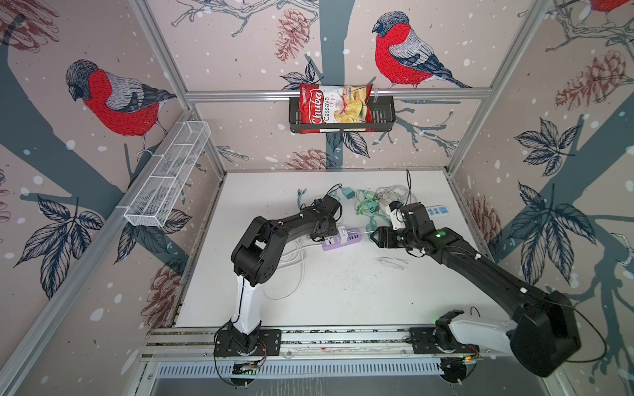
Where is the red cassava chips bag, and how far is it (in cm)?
(323, 108), 90.8 cm
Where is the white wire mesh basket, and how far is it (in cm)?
(151, 202), 72.2 cm
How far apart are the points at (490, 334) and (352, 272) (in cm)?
45.5
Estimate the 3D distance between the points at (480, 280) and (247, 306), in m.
0.53
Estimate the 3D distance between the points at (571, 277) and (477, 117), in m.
0.67
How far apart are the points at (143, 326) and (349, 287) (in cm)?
66.3
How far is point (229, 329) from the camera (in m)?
0.65
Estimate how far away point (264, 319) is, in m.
0.81
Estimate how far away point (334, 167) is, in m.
1.28
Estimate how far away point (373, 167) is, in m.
1.28
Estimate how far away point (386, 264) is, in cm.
91.7
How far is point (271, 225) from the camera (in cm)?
57.5
